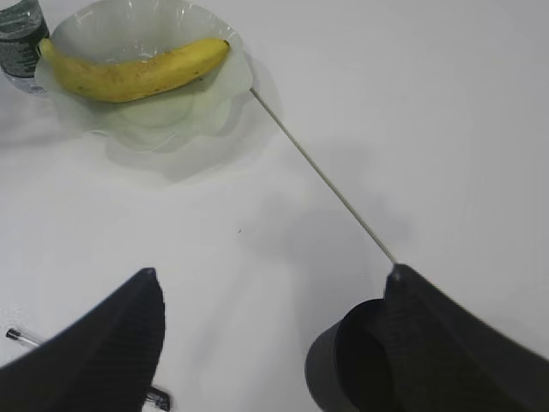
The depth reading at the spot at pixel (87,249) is 40.8 cm.
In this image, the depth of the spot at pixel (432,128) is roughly 53.3 cm.
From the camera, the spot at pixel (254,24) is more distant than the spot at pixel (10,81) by 11.4 cm.
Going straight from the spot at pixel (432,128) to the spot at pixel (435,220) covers 13.0 cm.
